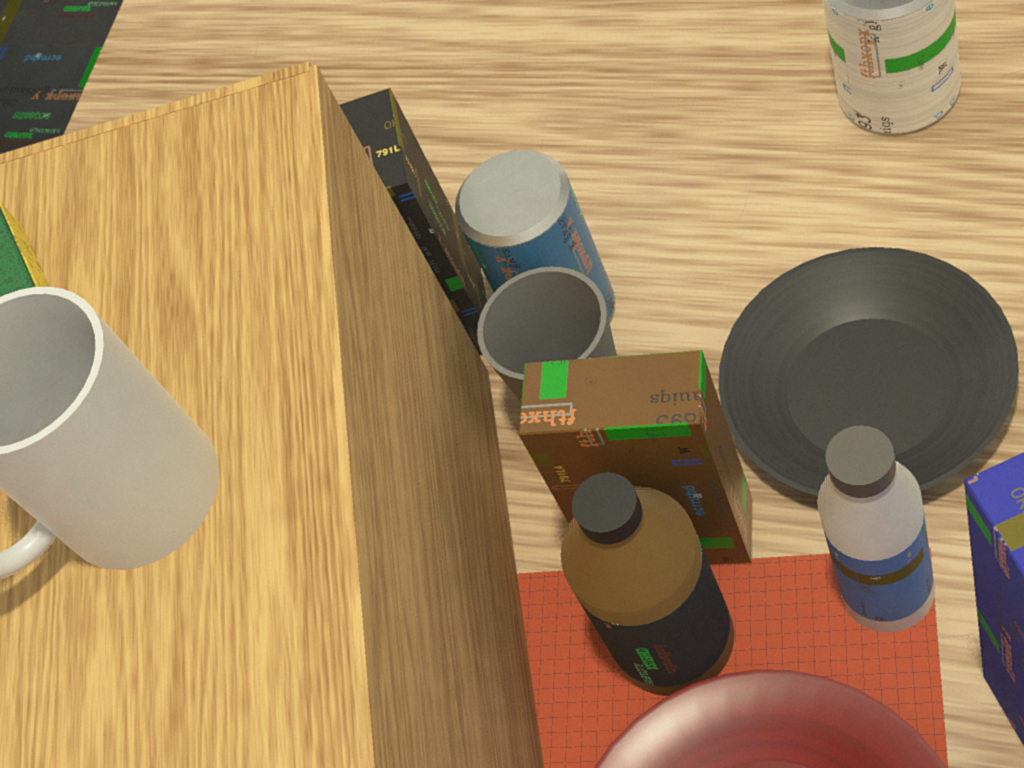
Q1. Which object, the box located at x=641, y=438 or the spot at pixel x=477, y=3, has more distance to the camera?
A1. The spot at pixel x=477, y=3.

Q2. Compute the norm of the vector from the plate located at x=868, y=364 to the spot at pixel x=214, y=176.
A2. About 39.1 cm.

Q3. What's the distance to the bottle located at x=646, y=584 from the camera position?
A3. About 76.1 cm.

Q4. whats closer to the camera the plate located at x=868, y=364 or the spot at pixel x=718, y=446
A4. The spot at pixel x=718, y=446.

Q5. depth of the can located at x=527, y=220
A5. About 89.4 cm.

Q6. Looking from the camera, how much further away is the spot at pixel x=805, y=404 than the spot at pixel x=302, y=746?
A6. About 33.4 cm.

